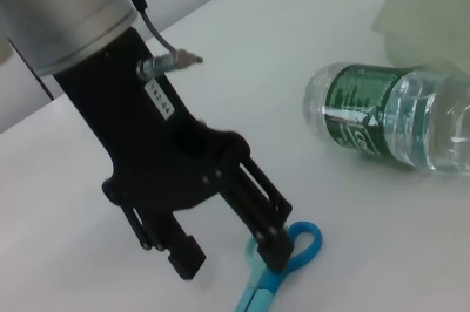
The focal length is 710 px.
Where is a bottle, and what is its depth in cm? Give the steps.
Position in the image: (432, 123)
Edge pixels: (426, 172), (446, 74)
Apparent size = sqrt((446 - 426)^2 + (172 - 74)^2) = 100 px
Real size ≈ 6.1 cm
Depth = focal length * real size / apparent size = 710 * 6.1 / 100 = 43.3 cm
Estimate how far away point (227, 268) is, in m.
0.456
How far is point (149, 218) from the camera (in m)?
0.389
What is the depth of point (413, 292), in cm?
37.5
